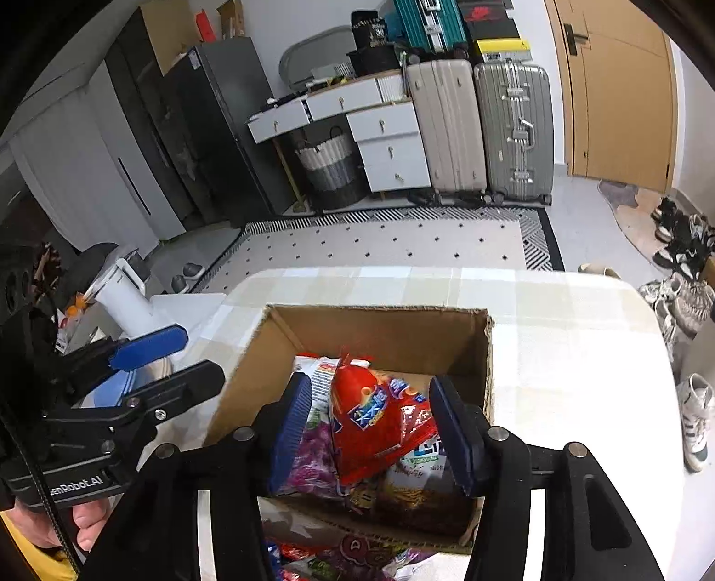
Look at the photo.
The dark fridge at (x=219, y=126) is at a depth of 63.6 in.
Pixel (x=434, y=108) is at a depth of 46.7 in.
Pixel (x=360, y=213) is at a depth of 71.5 in.
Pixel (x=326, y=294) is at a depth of 18.1 in.
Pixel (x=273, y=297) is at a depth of 19.8 in.
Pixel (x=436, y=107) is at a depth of 46.2 in.
